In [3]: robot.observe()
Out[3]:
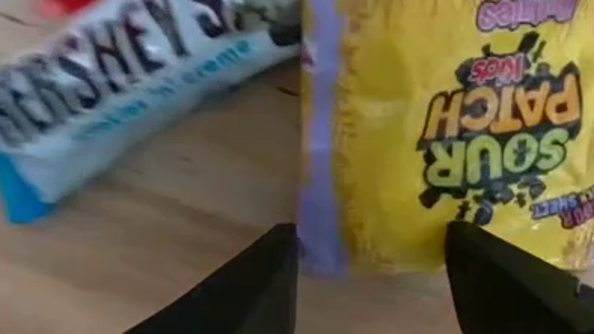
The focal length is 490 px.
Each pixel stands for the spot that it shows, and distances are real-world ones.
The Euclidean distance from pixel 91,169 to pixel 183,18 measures 37 millimetres.
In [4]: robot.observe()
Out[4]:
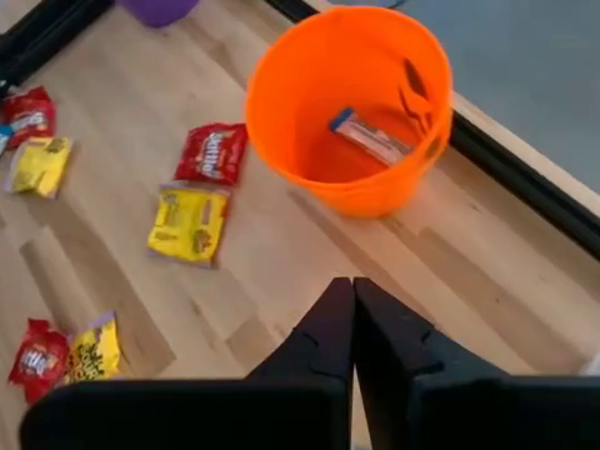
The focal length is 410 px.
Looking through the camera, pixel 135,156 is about 467 millimetres away.
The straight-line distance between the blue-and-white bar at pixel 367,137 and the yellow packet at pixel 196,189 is 184 millimetres.
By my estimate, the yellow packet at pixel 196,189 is 428 millimetres from the camera.
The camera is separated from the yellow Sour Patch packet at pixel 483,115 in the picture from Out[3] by 95 millimetres.
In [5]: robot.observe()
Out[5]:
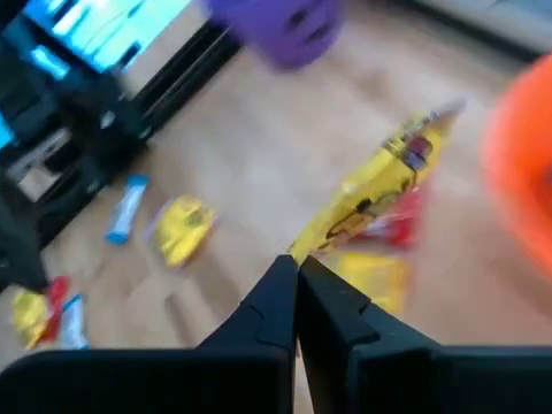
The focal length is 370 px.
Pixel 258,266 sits 379 millimetres from the camera.
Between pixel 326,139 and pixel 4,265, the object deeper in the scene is pixel 326,139.
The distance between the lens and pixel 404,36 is 400 millimetres.
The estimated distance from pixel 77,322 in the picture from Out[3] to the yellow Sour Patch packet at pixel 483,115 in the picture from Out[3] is 103 millimetres.
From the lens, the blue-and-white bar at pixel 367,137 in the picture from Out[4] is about 365 millimetres away.
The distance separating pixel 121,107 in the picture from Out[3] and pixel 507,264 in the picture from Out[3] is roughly 74 millimetres.
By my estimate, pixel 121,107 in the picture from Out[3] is 93 millimetres from the camera.
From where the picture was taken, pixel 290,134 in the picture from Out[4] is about 361 millimetres away.
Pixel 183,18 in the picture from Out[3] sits 87 millimetres from the camera.
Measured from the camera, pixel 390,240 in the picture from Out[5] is 320 millimetres away.
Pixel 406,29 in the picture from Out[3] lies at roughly 86 millimetres from the camera.
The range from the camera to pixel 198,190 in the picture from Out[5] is 452 millimetres.
